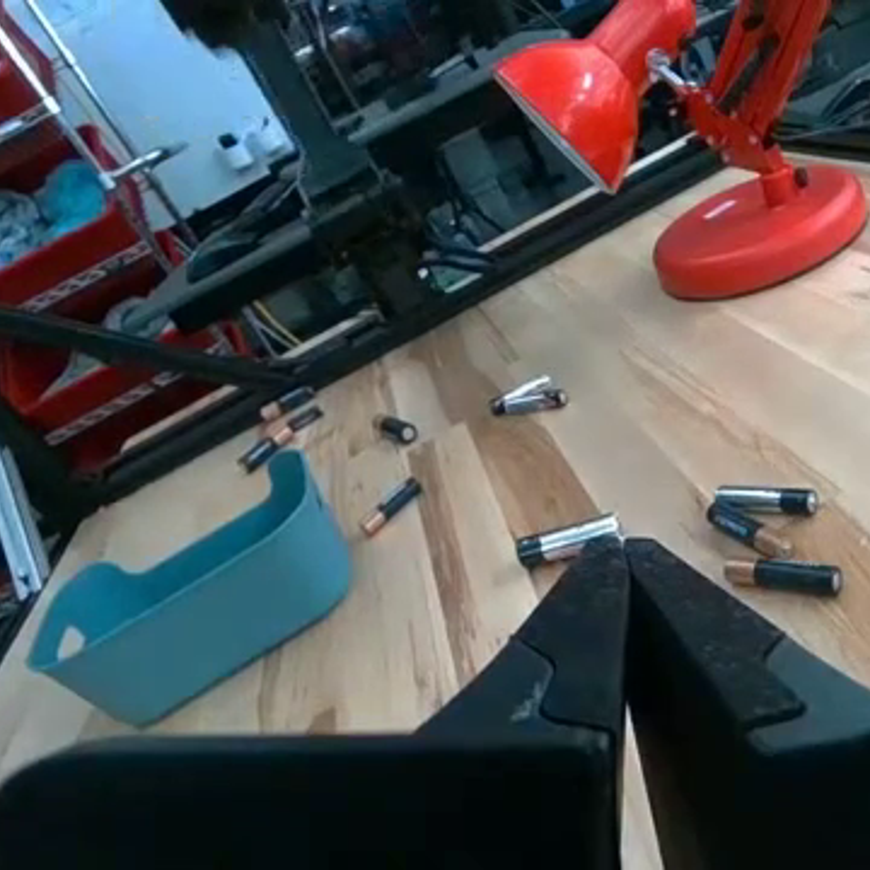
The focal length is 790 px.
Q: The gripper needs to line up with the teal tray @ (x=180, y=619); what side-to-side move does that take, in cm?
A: Left: 18.5cm
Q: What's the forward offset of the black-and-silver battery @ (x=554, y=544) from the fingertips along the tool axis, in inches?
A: 8.9in
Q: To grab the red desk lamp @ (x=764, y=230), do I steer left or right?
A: Right
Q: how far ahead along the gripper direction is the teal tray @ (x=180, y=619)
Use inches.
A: 8.4in
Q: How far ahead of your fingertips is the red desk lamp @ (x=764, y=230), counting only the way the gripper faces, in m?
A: 0.422m
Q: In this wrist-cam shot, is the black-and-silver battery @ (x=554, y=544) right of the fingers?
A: No
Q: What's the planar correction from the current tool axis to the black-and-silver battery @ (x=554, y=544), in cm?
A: Left: 1.1cm and down: 11.7cm
